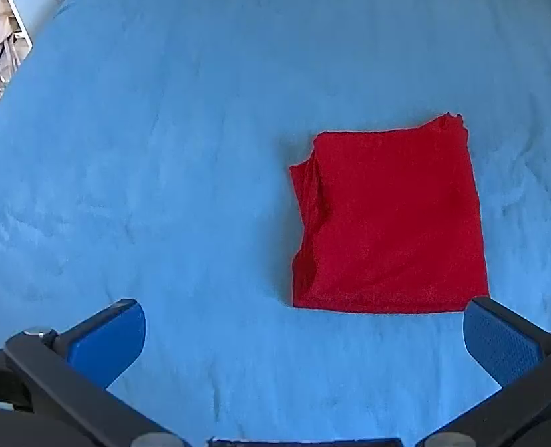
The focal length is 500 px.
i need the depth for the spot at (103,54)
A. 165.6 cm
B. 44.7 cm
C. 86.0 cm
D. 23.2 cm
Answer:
C
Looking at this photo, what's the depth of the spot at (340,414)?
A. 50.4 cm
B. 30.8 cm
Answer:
A
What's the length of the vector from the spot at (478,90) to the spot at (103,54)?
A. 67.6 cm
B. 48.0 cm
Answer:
A
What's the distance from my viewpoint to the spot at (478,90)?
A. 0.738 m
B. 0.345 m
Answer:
A
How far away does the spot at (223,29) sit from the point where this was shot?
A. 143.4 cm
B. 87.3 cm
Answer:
B
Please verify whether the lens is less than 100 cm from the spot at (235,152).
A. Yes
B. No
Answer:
A
